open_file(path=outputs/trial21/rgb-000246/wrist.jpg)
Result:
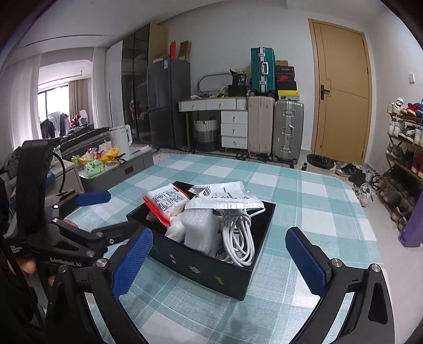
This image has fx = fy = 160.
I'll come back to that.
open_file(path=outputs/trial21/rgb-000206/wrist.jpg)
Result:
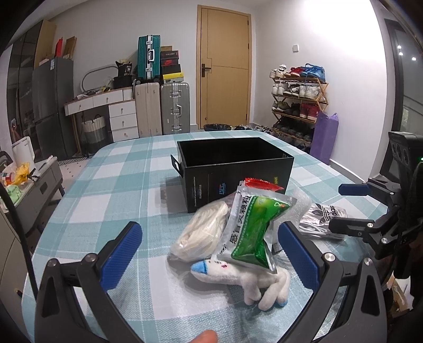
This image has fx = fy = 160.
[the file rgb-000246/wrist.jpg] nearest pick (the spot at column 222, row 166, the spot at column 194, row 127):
spot at column 222, row 166
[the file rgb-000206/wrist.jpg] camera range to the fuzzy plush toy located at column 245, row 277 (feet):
0.4
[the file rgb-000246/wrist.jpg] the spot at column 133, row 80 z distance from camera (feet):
7.0
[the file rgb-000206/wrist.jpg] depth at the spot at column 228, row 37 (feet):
6.1
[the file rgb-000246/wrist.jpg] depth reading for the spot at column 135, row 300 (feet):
0.5
